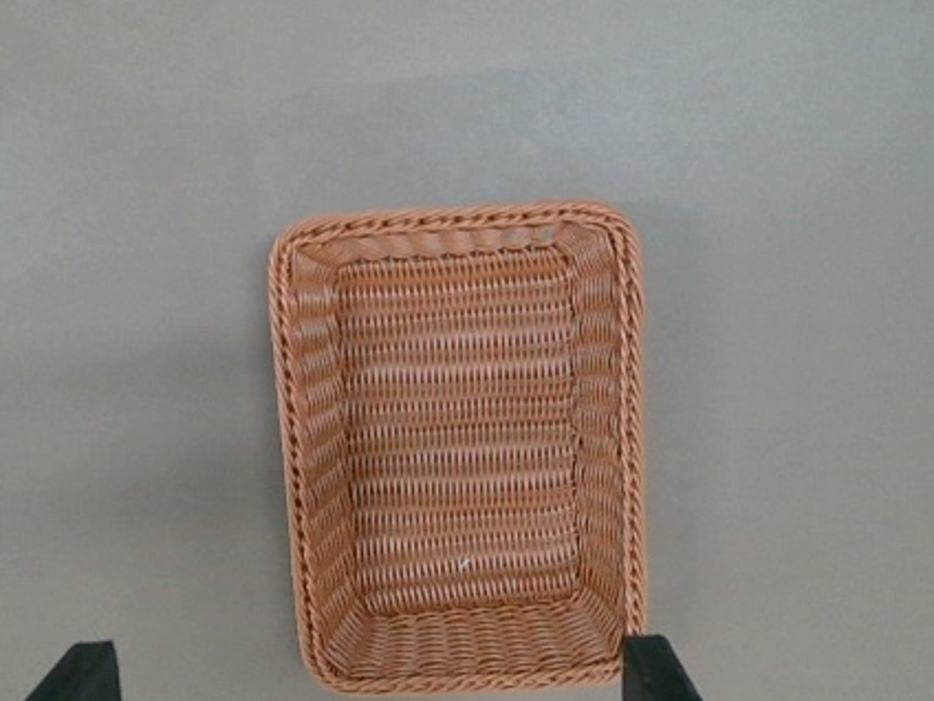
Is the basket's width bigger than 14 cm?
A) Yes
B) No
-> A
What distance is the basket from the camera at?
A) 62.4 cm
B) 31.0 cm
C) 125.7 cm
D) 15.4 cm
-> A
